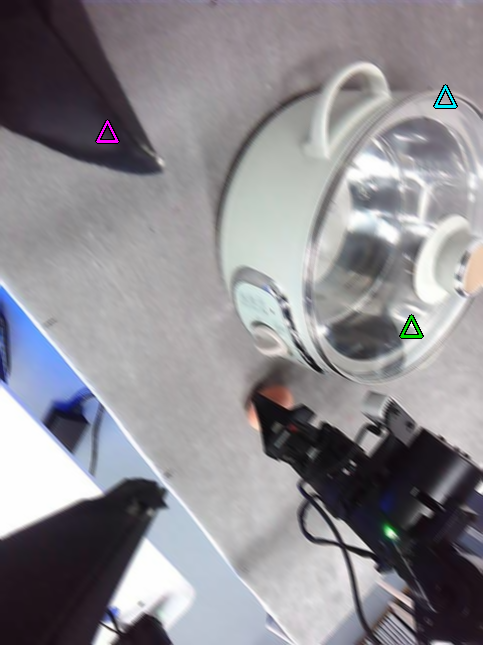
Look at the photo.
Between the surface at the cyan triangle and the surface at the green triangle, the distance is 21.1 cm.
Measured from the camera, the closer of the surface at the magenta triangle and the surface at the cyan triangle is the surface at the magenta triangle.
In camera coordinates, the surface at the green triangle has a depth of 46.4 cm.
